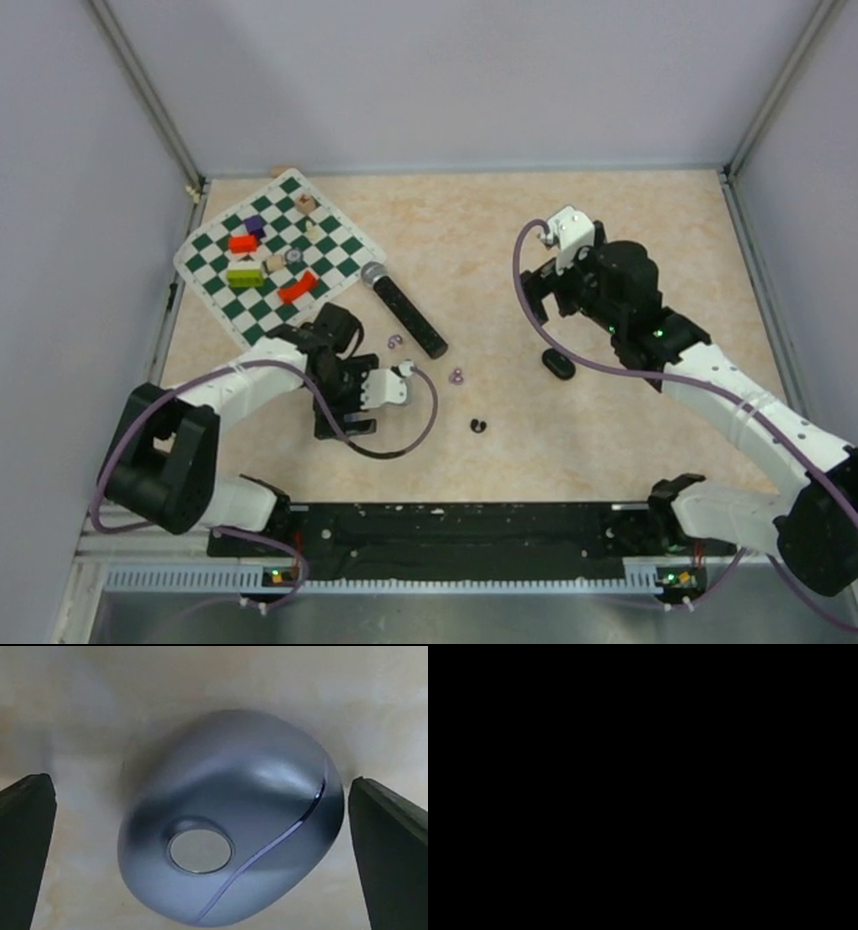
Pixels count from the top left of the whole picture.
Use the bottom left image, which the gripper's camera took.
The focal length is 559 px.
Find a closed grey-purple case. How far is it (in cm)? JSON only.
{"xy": [233, 816], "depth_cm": 13.0}
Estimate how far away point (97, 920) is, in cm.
18.8
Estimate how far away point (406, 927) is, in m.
0.105
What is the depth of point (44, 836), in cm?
14.0
